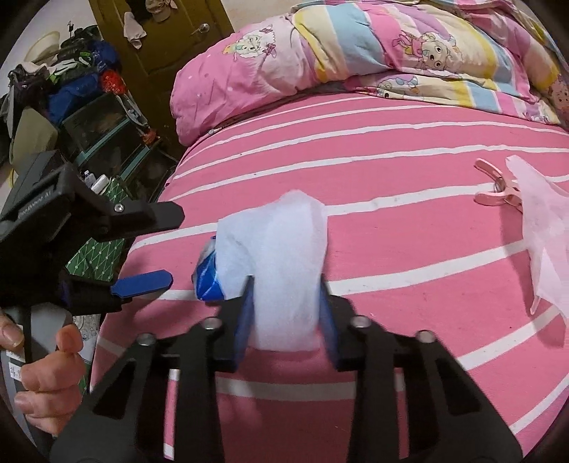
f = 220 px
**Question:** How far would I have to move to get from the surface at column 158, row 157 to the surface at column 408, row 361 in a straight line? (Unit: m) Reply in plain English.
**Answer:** distance from the surface at column 158, row 157 to the surface at column 408, row 361 is roughly 1.806 meters

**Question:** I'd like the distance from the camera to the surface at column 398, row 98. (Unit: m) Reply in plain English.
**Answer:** From where the picture was taken, the surface at column 398, row 98 is about 0.289 meters away.

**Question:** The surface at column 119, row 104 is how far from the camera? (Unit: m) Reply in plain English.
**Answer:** The distance between the lens and the surface at column 119, row 104 is 0.998 meters.

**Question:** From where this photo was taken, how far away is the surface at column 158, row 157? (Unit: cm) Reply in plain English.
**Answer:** From the viewpoint of this photo, the surface at column 158, row 157 is 142.7 centimeters away.

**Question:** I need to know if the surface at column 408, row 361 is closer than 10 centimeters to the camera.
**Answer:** Yes.

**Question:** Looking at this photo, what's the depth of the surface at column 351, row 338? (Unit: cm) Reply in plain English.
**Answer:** The surface at column 351, row 338 sits 7.1 centimeters from the camera.

